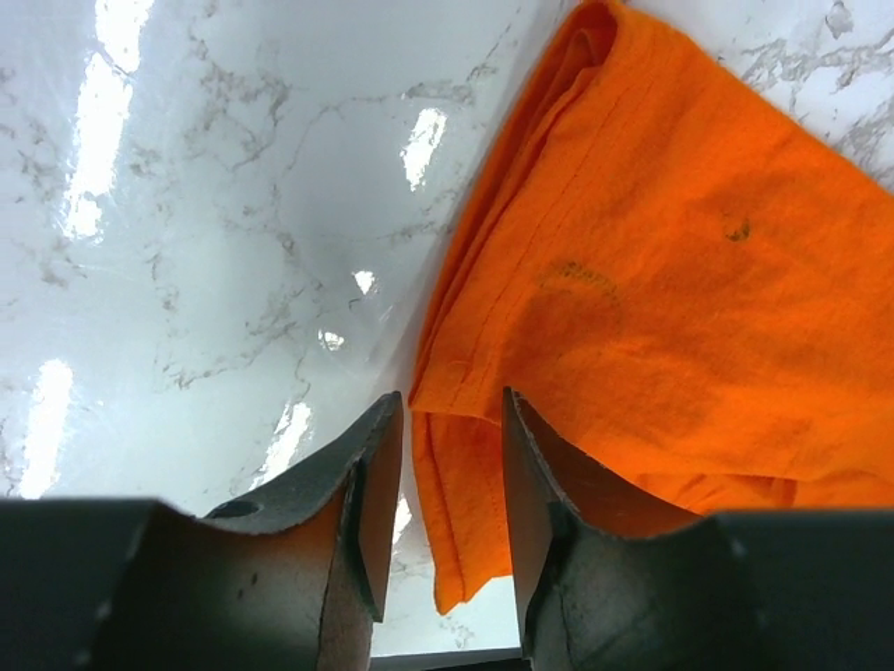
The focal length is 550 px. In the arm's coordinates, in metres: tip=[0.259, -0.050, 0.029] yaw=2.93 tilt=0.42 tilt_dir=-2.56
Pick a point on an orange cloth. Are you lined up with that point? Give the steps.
Orange cloth: pixel (668, 266)
Going straight down, the gripper lands at: (439, 386)
Gap right in the picture ≈ 0.071 m
Gap up in the picture ≈ 0.027 m
Picture right, in the arm's axes = (cos(yaw), sin(yaw)) = (cos(2.93), sin(2.93)) = (-0.978, 0.210)
Picture up, in the arm's axes = (-sin(yaw), cos(yaw)) = (-0.210, -0.978)
Move = gap right × picture right + gap up × picture up = 0.071 × (-0.978, 0.210) + 0.027 × (-0.210, -0.978) = (-0.075, -0.011) m
Target = tip + move = (0.259, -0.050) + (-0.075, -0.011) = (0.184, -0.061) m
Distance to move = √((-0.075)² + (-0.011)²) = 0.076 m
Lined up (within 0.02 m)? 0.076 ≥ 0.02, so no
